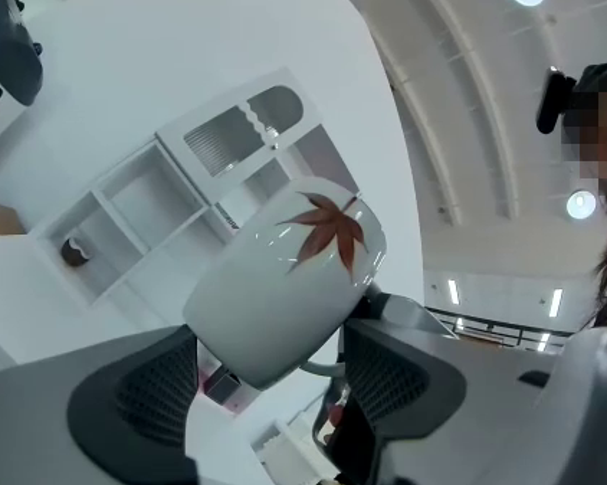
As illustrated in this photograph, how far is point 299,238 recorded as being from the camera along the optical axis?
8.2 cm

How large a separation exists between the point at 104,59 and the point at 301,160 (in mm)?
1117

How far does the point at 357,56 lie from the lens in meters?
1.510

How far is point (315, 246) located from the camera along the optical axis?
82 millimetres

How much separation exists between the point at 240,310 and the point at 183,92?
3.652 ft

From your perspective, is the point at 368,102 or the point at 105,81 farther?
the point at 368,102

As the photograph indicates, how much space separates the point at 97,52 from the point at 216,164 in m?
0.871

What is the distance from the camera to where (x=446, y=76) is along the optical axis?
3.039 metres

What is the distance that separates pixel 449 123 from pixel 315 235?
5051 mm

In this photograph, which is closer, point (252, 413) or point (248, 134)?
point (248, 134)

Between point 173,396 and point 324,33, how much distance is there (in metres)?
2.095

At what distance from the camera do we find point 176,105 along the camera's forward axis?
0.749 meters

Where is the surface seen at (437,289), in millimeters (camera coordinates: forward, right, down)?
(5218, 3421, 1234)

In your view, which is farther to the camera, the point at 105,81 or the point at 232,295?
the point at 105,81

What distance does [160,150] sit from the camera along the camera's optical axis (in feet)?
1.813

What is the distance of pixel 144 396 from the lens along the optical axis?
4.7cm

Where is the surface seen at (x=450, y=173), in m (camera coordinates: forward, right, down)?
(4.174, 3.194, -1.390)

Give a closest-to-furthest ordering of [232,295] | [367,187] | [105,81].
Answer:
[232,295], [105,81], [367,187]

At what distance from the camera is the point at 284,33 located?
1.068 metres

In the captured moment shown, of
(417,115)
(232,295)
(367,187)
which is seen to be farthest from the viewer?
(417,115)

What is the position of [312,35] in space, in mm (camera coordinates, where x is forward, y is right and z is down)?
(1214, 131, -1522)

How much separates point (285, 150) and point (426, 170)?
14.456 feet

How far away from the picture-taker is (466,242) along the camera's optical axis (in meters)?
4.527
